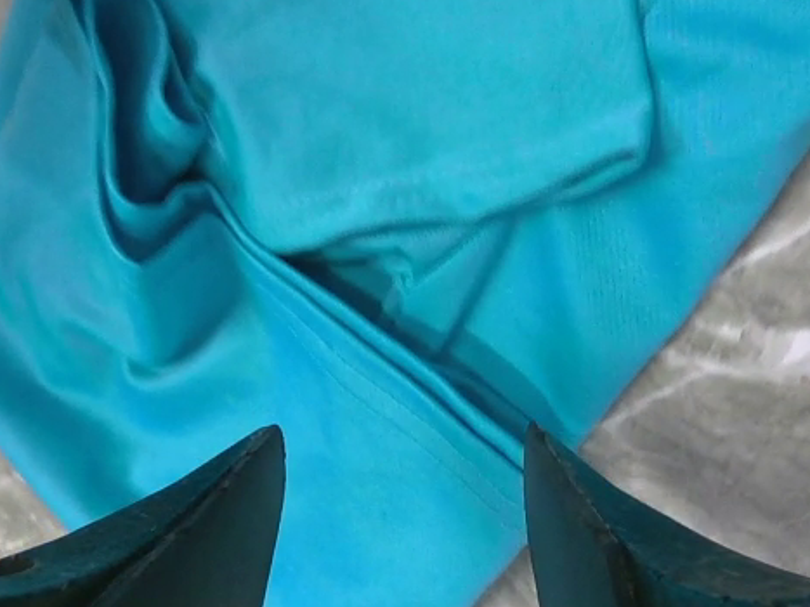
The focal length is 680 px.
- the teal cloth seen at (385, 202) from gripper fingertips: 7 cm
